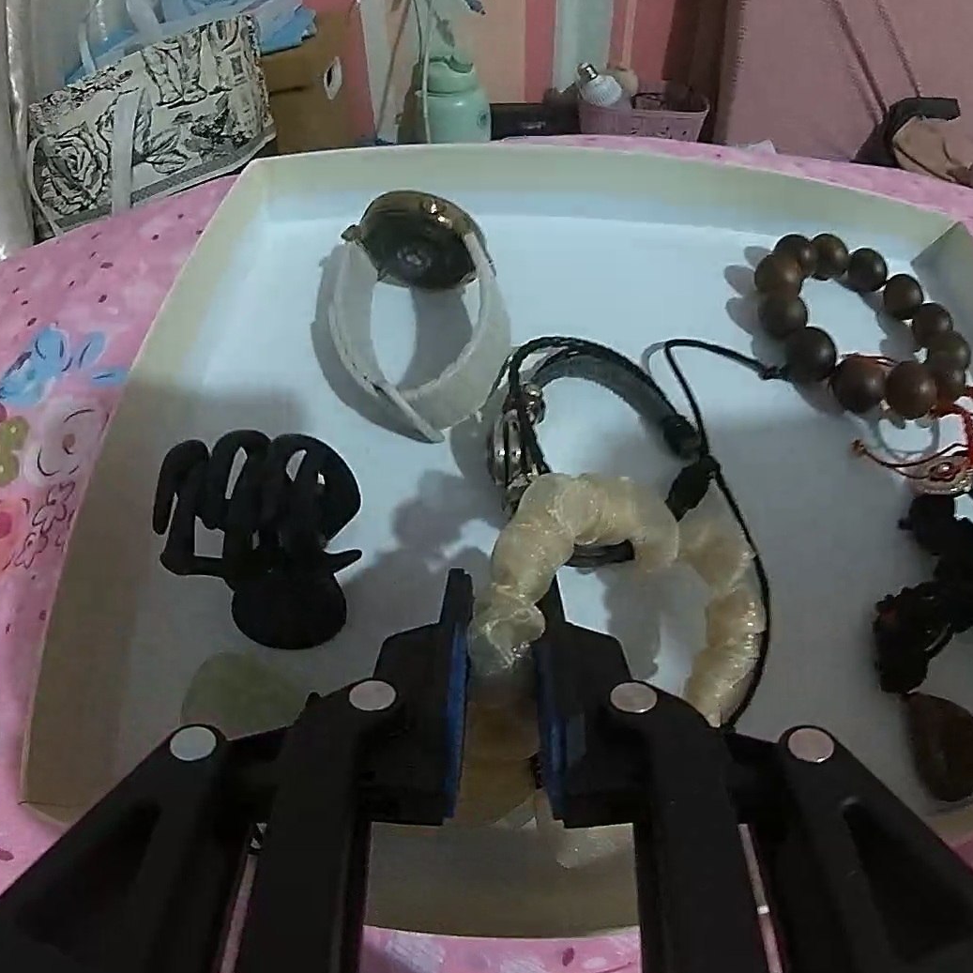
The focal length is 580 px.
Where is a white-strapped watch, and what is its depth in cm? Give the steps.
Pixel: (415, 242)
Opposite edges: (357, 385), (482, 236)
Size in pixels = sqrt((482 - 357)^2 + (385 - 236)^2) = 194 px
Physical size: about 5.7 cm
Distance from the camera = focal length * physical size / size in pixels = 580 * 5.7 / 194 = 17.0 cm
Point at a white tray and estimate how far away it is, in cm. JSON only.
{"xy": [618, 250], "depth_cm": 21.3}
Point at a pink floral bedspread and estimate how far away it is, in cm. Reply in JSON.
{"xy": [24, 372], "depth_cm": 16.4}
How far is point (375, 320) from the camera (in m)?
0.19
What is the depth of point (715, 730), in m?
0.07
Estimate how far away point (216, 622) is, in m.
0.14
